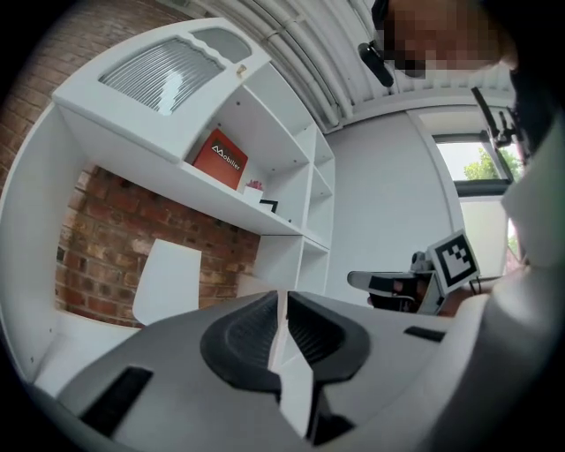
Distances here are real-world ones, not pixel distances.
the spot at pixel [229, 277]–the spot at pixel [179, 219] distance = 32.7 centimeters.
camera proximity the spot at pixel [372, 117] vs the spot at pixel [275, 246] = The spot at pixel [275, 246].
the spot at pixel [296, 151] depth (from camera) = 49.9 centimeters.
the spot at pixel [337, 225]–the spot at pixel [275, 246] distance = 69.0 centimeters.
